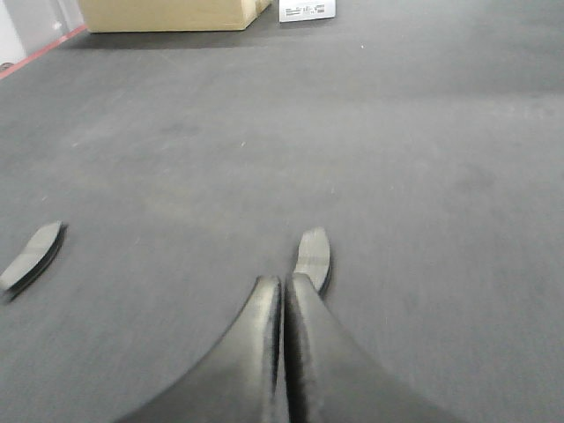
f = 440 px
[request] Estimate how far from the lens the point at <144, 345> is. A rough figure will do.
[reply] 39 cm
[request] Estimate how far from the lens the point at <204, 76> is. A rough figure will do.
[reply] 88 cm
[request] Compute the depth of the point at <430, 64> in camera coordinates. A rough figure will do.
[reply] 81 cm
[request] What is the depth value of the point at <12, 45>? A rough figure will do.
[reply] 110 cm
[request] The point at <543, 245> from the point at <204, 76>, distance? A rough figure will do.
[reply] 68 cm
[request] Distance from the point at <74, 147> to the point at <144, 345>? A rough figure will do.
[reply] 43 cm
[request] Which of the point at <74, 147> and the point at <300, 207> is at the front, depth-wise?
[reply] the point at <300, 207>
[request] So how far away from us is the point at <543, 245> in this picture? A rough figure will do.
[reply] 43 cm
